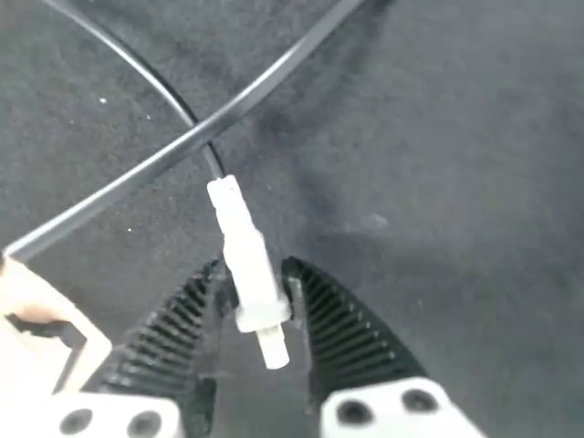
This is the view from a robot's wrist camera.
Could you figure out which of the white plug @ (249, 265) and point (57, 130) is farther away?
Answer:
point (57, 130)
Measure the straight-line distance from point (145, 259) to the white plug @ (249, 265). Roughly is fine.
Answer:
0.06 m
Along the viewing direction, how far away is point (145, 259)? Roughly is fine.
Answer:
0.16 m
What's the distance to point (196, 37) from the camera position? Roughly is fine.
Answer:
0.12 m
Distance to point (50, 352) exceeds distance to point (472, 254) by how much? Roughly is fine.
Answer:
0.04 m
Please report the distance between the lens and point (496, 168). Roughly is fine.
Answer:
0.13 m
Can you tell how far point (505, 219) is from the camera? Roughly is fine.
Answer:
0.13 m
